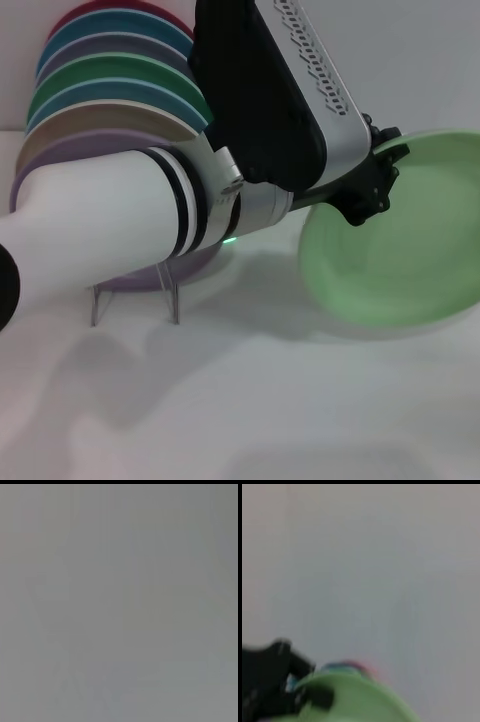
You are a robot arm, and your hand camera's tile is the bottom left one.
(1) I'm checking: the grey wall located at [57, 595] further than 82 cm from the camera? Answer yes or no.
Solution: no
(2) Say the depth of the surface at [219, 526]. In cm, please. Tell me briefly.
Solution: The camera is 69.5 cm from the surface at [219, 526].
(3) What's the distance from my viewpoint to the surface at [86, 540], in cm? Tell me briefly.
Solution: 54.1 cm from the camera.
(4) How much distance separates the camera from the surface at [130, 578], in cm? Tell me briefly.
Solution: It's roughly 57.3 cm from the lens.
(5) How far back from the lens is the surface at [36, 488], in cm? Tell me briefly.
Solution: 51.0 cm, roughly.
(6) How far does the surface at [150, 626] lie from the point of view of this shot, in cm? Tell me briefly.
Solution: Somewhere near 58.4 cm.
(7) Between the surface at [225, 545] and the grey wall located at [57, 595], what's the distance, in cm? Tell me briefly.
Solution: Roughly 24.4 cm in a straight line.
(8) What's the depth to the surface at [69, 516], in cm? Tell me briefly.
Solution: The surface at [69, 516] sits about 53.1 cm away.
